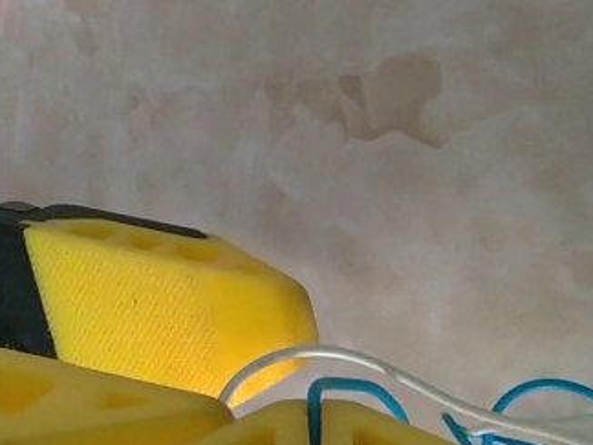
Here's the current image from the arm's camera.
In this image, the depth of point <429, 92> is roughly 0.204 m.
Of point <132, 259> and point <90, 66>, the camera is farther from point <90, 66>.
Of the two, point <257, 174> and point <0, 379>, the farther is point <257, 174>.
